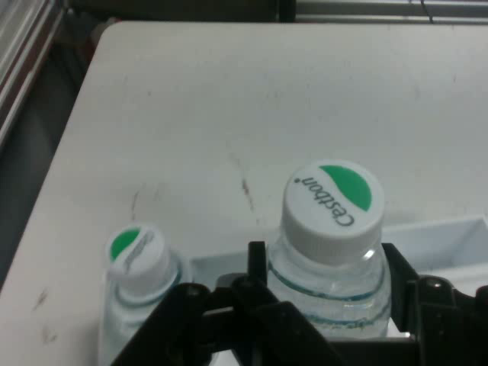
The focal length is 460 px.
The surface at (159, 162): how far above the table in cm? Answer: 0.0
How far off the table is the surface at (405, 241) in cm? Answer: 5.8
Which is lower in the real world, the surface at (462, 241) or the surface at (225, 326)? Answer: surface at (462, 241)
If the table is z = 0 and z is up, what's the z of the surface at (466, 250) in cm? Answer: 3.8
